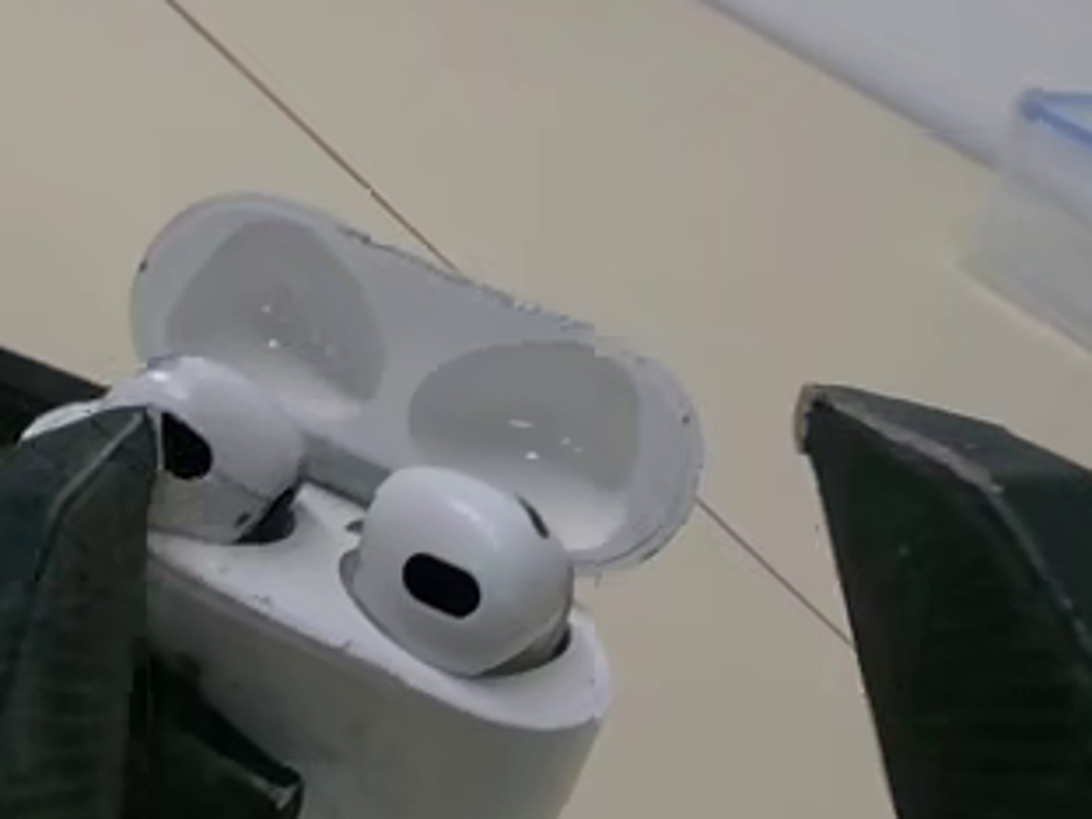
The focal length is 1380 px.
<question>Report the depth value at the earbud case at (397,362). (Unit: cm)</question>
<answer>Depth: 11.3 cm.</answer>
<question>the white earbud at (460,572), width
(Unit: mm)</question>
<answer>Looks like 17 mm.</answer>
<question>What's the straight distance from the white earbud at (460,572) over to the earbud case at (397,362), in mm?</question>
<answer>Roughly 20 mm.</answer>
